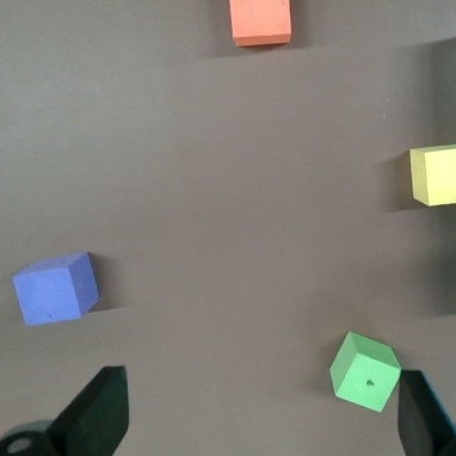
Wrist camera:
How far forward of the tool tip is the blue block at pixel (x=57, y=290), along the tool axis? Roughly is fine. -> approx. 13 inches
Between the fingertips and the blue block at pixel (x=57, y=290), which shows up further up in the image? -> the blue block at pixel (x=57, y=290)
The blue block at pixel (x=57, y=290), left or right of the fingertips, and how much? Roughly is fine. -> left: 10 inches
